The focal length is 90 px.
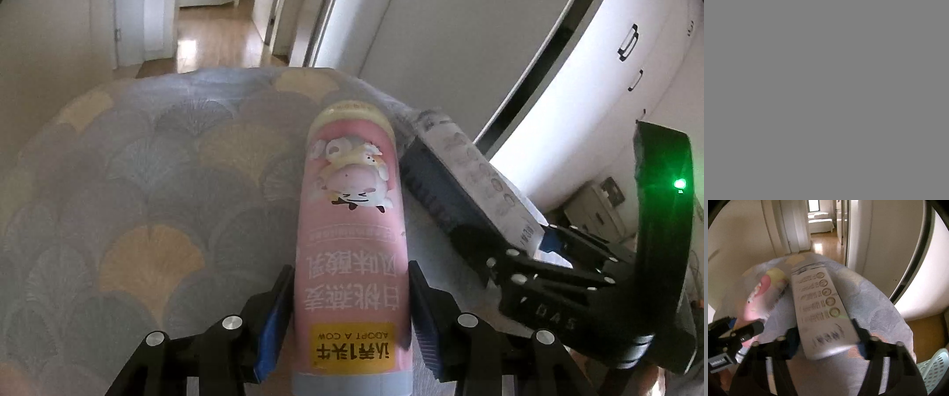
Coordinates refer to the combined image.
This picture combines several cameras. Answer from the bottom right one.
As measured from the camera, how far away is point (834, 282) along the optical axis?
0.17m

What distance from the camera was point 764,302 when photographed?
109mm

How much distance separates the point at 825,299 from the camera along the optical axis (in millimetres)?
108

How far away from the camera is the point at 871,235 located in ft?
1.97

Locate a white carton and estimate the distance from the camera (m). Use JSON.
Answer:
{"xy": [822, 308], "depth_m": 0.102}

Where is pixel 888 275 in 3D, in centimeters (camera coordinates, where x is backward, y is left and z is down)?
(-44.3, -34.7, -13.1)

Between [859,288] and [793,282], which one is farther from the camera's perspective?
[859,288]

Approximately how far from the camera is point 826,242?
2.21 meters

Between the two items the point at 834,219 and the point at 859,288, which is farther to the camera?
the point at 834,219

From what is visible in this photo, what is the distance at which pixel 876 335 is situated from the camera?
0.11 meters

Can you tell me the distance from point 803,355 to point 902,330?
15.9cm

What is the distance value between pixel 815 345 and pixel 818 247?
2.36 metres

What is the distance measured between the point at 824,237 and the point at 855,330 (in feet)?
10.43

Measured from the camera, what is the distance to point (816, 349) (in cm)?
7.8

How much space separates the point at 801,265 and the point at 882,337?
222 millimetres

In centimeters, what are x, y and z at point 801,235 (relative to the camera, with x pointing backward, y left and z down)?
(-166.2, 60.9, -139.3)

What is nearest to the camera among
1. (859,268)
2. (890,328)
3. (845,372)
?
(845,372)

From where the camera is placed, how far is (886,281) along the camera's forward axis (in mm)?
470
